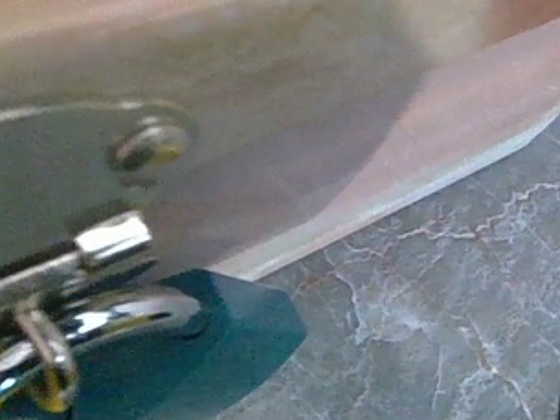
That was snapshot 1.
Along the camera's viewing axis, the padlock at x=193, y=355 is 71 mm out.
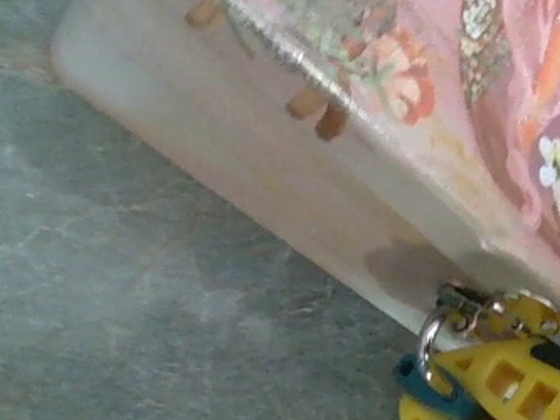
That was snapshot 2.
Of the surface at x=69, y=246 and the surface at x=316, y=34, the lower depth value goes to the surface at x=316, y=34.
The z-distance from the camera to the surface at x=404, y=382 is 181 mm.
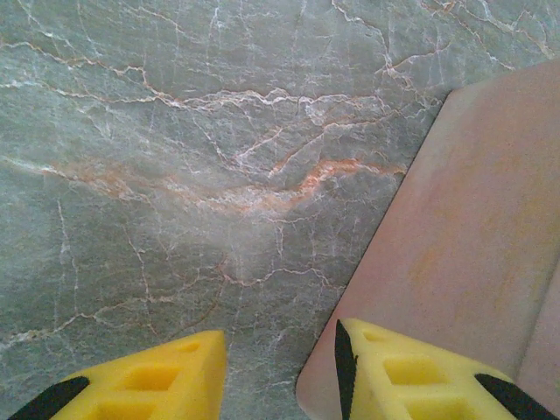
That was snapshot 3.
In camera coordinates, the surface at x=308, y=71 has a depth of 137 mm.
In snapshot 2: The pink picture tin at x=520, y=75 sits 148 mm from the camera.
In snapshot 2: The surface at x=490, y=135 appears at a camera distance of 141 mm.
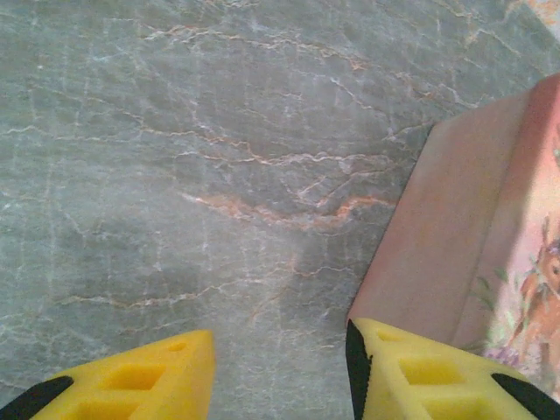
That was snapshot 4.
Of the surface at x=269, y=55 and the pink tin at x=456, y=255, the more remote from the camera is the surface at x=269, y=55.
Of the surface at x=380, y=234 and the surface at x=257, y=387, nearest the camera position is the surface at x=257, y=387.
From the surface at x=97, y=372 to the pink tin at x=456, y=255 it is 161 mm.
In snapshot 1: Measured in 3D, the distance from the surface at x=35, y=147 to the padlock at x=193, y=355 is 32 mm.
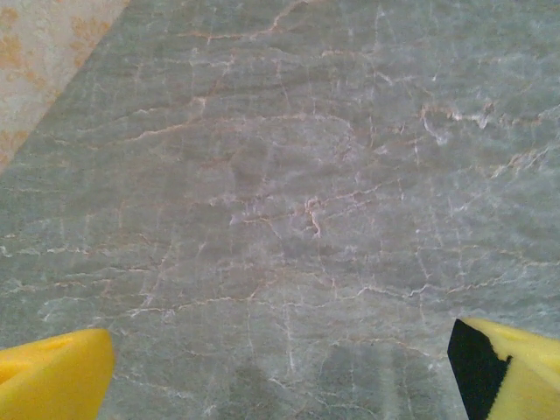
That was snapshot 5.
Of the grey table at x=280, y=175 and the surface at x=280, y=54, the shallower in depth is the grey table at x=280, y=175.
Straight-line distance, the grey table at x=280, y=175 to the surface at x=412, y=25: 143 mm.
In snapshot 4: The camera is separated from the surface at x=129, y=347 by 156 mm.
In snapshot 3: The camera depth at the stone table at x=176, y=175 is 115 mm.
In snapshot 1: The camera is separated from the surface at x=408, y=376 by 125 mm.
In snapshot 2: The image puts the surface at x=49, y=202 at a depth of 181 mm.
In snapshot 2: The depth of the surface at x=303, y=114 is 136 mm.
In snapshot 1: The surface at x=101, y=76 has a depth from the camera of 42 mm.
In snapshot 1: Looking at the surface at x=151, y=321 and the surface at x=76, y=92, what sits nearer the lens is the surface at x=76, y=92.
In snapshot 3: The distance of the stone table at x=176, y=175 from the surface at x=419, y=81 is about 124 mm.
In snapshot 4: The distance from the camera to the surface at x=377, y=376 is 61 mm.
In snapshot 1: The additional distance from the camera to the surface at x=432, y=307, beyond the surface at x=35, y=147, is 87 mm.
